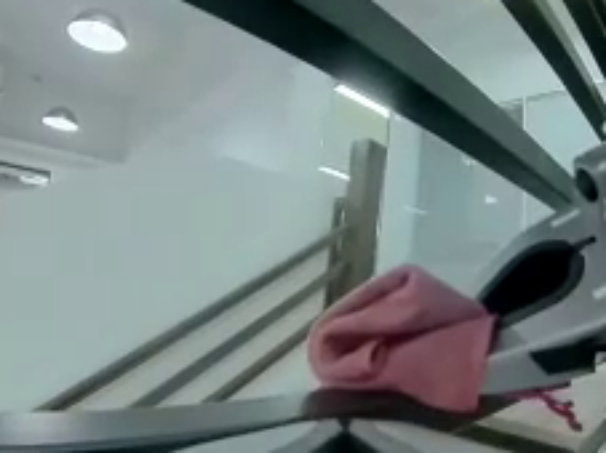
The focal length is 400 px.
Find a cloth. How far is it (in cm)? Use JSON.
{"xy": [399, 337], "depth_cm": 18.4}
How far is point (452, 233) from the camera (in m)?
3.622
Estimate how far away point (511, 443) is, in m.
1.197
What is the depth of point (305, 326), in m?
1.817
